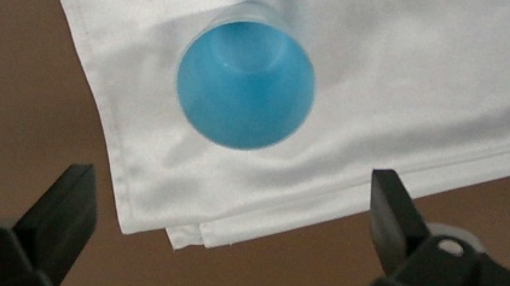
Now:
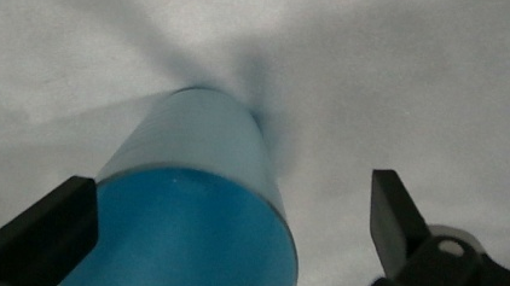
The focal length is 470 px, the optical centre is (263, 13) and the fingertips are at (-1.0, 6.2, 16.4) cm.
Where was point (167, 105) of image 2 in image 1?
[227, 12]
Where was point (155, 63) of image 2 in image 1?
out of view
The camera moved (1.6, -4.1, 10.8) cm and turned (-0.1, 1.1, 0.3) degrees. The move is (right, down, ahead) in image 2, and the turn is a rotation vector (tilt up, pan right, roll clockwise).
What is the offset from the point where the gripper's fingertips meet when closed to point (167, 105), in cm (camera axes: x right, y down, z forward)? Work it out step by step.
Match in image 1: (227, 12)
Lens distortion: small
Without the rotation = (227, 12) rotated by (0.1, -1.1, -0.3) degrees = (218, 11)
Shift in y = 11 - 105 = -94 px
Pixels from centre = 11 - 13 = -2 px
Depth = (focal length * move down - pixels from centre * move ahead) / shift = (470 * (-4.1) - (-2) * 10.8) / (-94) = (-1927 - (-21.6)) / (-94) = -1905.4 / (-94) = 20.3 cm
Right of the camera = (x - centre x) * depth / focal length = (167 - 263) * 20.3 / 470 = -4.1 cm
Down from the camera = (y - centre y) * depth / focal length = (105 - 13) * 20.3 / 470 = 4.0 cm
Offset = (right, down, depth) - fingertips = (-4.1, 4.0, 20.3) - (-1.0, 6.2, 16.4) = (-3.1, -2.2, 3.9) cm
Between the fingers? no
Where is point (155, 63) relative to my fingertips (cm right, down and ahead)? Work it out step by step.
Match in image 1: out of view, so can't triangulate
Depth ≈ 21.3 cm
Right of the camera = (x - centre x) * depth / focal length = (155 - 263) * 21.3 / 470 = -4.9 cm
Down from the camera = (y - centre y) * depth / focal length = (63 - 13) * 21.3 / 470 = 2.3 cm
Offset = (right, down, depth) - fingertips = (-4.9, 2.3, 21.3) - (-1.0, 6.2, 16.4) = (-3.9, -3.9, 4.9) cm
Between the fingers? no
